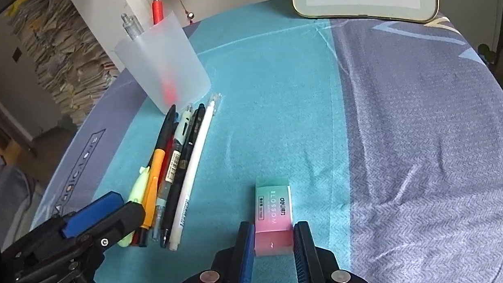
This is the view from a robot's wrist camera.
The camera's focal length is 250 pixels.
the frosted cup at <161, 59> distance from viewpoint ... 20.5 cm
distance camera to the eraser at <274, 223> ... 12.7 cm
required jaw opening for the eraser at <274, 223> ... 2.0 cm
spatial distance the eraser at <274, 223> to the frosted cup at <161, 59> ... 18.4 cm
